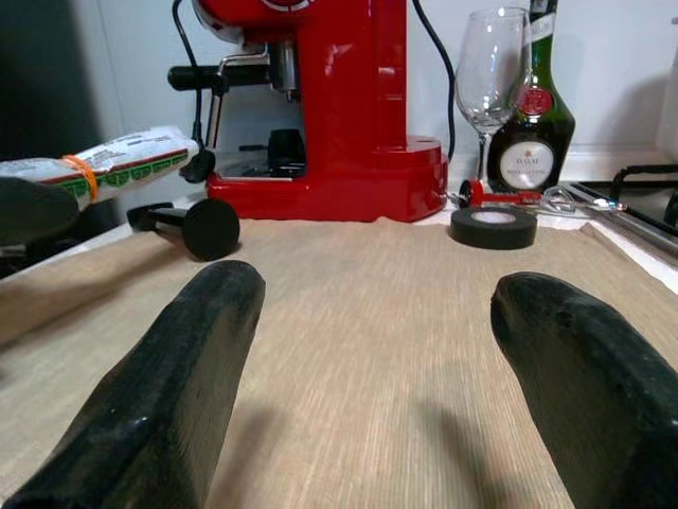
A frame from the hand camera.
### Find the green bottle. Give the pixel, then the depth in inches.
(531, 100), 19 inches

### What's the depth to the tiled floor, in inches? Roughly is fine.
No tiled floor in this image

